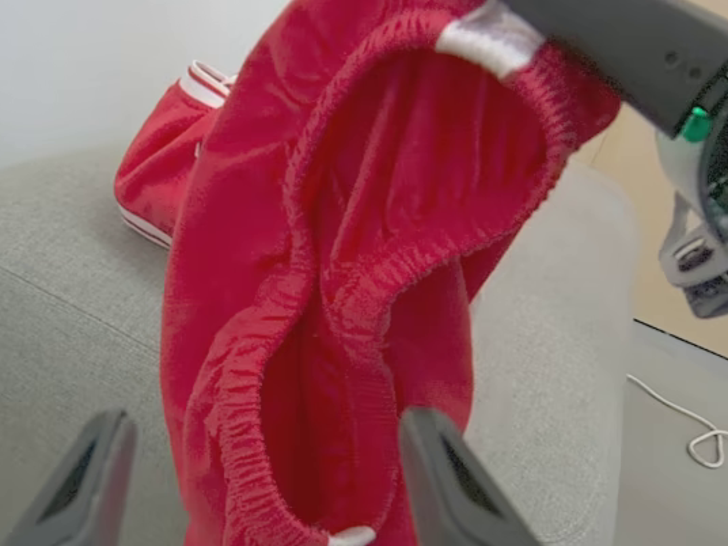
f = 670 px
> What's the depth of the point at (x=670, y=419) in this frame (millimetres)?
1259
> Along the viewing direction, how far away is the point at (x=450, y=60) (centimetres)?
18.5
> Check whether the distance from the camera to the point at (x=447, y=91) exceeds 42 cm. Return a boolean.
false
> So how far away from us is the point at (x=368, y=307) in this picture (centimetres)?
18.4
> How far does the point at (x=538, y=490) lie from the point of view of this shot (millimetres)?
382
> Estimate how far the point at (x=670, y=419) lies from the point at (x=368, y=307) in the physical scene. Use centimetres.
123.1
